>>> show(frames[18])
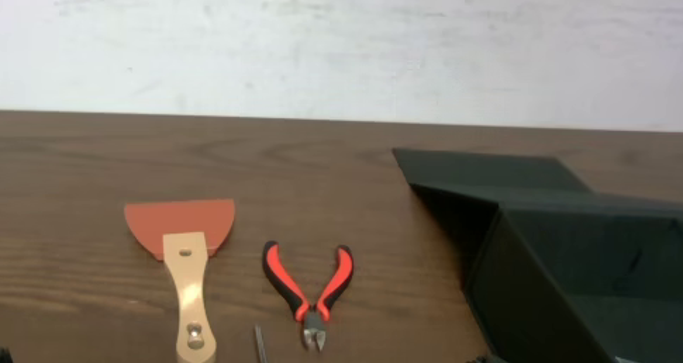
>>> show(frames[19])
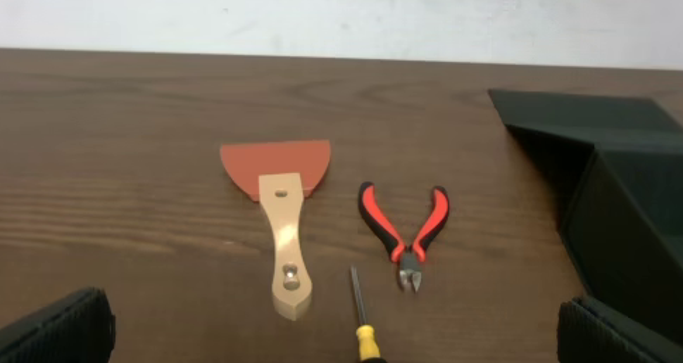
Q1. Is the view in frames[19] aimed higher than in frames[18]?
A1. no

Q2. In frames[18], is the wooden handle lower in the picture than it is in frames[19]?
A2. yes

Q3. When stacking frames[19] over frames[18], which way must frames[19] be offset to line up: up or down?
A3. down

